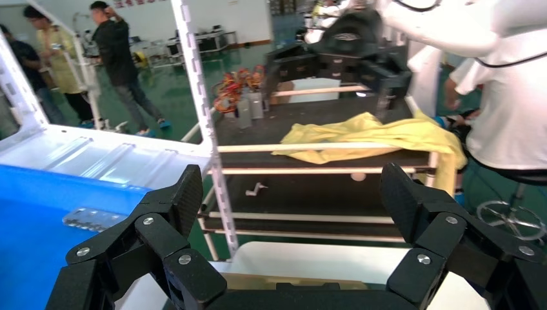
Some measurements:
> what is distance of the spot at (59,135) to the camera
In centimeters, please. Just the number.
70.9
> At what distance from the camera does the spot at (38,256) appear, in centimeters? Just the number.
42.6
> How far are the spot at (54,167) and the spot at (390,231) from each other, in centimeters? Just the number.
138.6
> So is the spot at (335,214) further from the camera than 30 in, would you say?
Yes.
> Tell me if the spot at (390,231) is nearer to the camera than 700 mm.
No.
